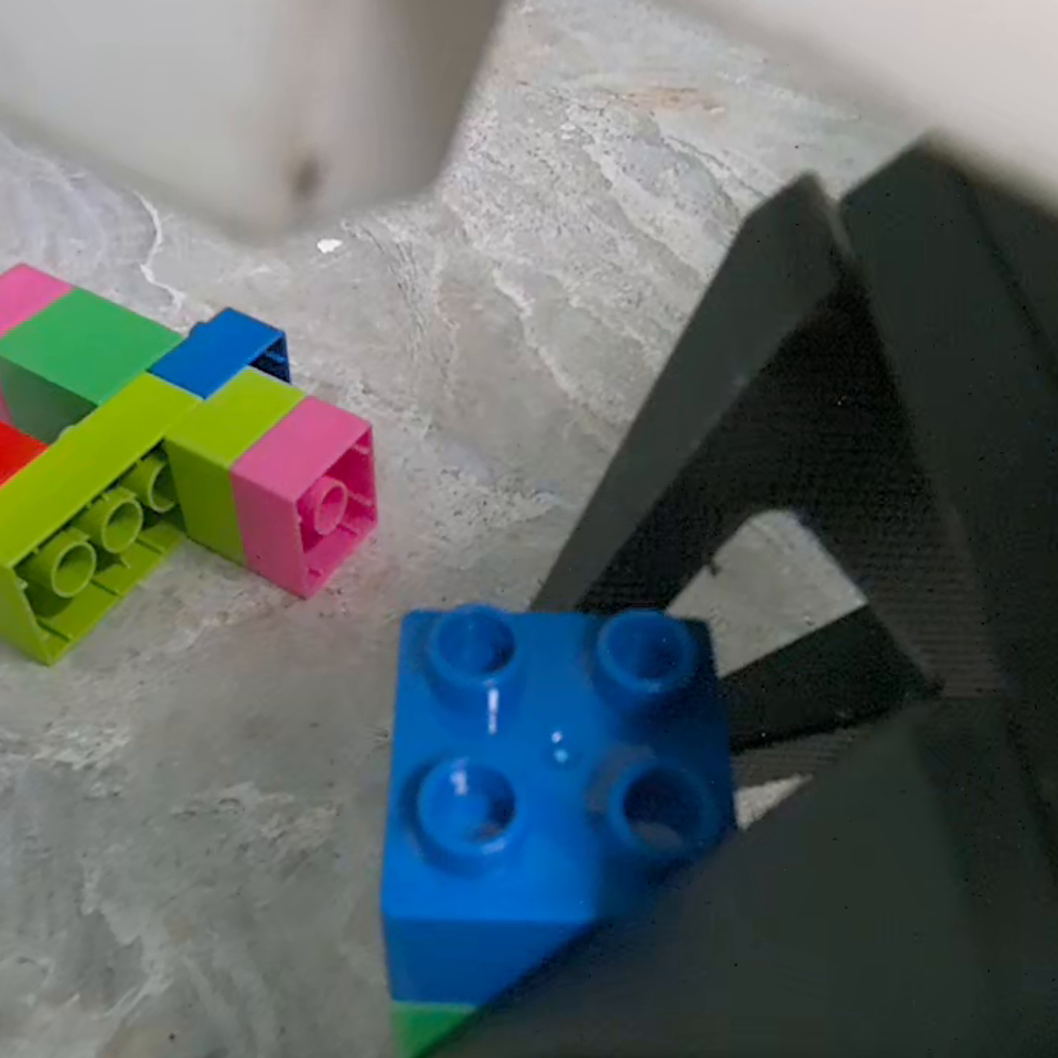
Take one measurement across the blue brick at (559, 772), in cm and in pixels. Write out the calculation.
Physical size ≈ 3.0 cm
Edges: (556, 950), (562, 614)
Apparent size = sqrt((562 - 556)^2 + (950 - 614)^2) = 336 px
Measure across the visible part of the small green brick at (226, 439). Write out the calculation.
Physical size ≈ 4.3 cm
Edges: (191, 537), (252, 370)
Apparent size = sqrt((252 - 191)^2 + (537 - 370)^2) = 178 px
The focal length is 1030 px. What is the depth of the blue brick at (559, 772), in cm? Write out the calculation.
Distance from the camera = focal length * physical size / apparent size = 1030 * 3.0 / 336 = 9.2 cm
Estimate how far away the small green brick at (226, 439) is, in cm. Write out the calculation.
Distance from the camera = focal length * physical size / apparent size = 1030 * 4.3 / 178 = 24.9 cm
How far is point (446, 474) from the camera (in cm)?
28.9
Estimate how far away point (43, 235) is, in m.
0.35
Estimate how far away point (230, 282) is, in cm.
34.0
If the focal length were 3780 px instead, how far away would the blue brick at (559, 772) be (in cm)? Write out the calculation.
Distance from the camera = focal length * physical size / apparent size = 3780 * 3.0 / 336 = 33.8 cm
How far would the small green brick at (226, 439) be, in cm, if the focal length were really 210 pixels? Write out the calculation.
Distance from the camera = focal length * physical size / apparent size = 210 * 4.3 / 178 = 5.1 cm
